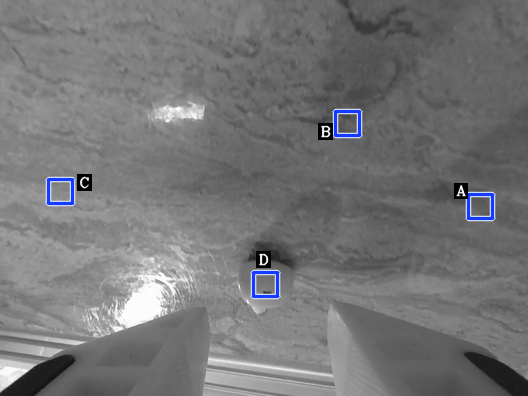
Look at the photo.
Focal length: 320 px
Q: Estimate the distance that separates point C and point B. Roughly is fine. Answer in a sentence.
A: The segment joining point C and point B has a length of 4 inches.
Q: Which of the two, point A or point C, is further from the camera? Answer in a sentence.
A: For point A versus point C, the deeper object is point C.
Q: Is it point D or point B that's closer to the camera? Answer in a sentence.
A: Measured from the camera, the closer of point D and point B is point B.
